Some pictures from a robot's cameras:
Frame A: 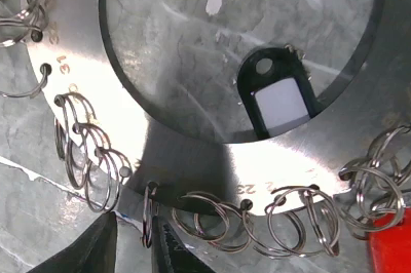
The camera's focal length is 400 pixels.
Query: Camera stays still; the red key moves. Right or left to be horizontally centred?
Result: left
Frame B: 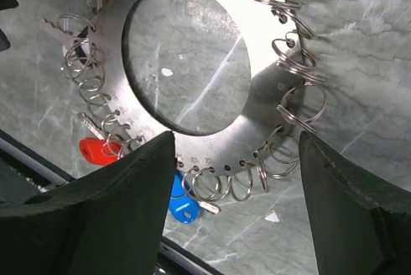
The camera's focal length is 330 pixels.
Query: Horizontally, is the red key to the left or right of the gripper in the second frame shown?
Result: left
